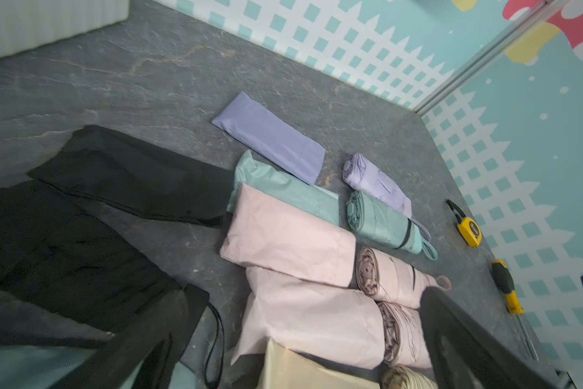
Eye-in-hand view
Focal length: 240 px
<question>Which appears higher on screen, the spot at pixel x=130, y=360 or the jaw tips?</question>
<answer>The jaw tips are higher in the frame.</answer>
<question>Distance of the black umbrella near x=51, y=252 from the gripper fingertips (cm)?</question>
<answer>19 cm, roughly.</answer>
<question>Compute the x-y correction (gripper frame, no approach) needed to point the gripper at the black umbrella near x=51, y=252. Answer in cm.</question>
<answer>The gripper should go 18 cm to the left and 4 cm down.</answer>
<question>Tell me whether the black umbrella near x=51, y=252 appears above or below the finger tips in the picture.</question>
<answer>The black umbrella near x=51, y=252 appears above the finger tips in the picture.</answer>
